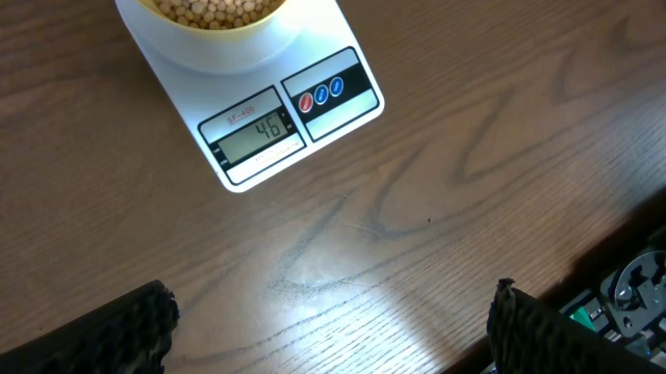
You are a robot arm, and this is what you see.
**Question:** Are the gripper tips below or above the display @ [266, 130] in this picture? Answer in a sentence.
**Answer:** The gripper tips appear below the display @ [266, 130] in the picture.

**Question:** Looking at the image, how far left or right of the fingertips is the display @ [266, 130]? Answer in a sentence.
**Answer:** Centering the tool tip on the display @ [266, 130] calls for a sideways translation of 5.5 centimetres left.

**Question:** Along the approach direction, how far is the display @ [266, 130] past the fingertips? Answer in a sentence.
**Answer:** In the pointing direction, the distance still to close between the jaws and the display @ [266, 130] is 19.2 centimetres.

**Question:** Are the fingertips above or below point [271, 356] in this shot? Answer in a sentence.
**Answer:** The fingertips appear above point [271, 356] in the shot.

